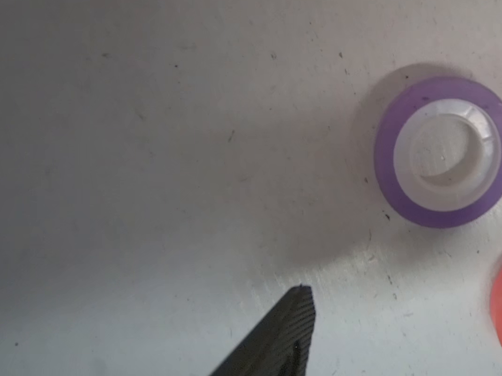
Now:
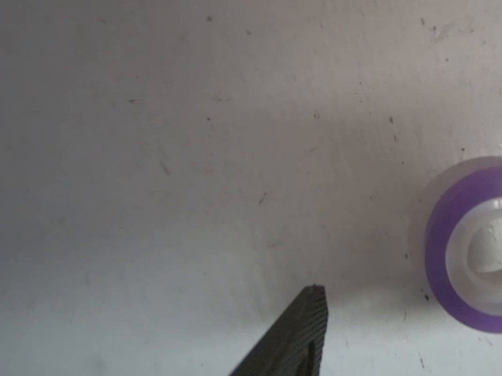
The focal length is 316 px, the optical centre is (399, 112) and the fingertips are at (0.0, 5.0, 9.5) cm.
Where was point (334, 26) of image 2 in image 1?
out of view
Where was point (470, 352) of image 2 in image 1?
[432, 265]
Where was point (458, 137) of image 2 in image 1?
[401, 66]
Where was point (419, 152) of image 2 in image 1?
[368, 83]
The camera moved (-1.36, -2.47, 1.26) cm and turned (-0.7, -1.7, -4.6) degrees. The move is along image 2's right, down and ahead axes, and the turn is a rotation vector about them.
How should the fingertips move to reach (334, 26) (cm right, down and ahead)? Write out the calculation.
Same point in image 1: out of view, so can't triangulate
Depth ≈ 9.8 cm
Right of the camera ≈ -2.0 cm
Down from the camera ≈ -2.5 cm
From the fingertips = (right, down, depth) − fingertips = (-2.0, -2.5, 9.8) − (0.0, 5.0, 9.5) = (-2.0, -7.5, 0.3) cm
Would closing now pinch that exact spot? no
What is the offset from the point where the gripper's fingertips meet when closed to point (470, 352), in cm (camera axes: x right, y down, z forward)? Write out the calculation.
Same point in image 1: (432, 265)
Lens distortion: small
Without the rotation = (432, 265) rotated by (0.7, 1.7, 4.6) degrees = (429, 263)
Disparity in y = 263 − 352 = -89 px
Pixels from centre = 263 − 112 = 151 px
Depth = (focal length × move down − pixels from centre × move ahead) ÷ disparity = (316 × (-2.47) − 151 × 1.26) ÷ (-89) = (-780.52 − 190.26) ÷ (-89) = -970.78 ÷ (-89) = 10.9 cm
Right of the camera ≈ 2.4 cm
Down from the camera ≈ 7.7 cm
From the fingertips = (right, down, depth) − fingertips = (2.4, 7.7, 10.9) − (0.0, 5.0, 9.5) = (2.4, 2.7, 1.4) cm
Would closing now pinch that exact spot? no
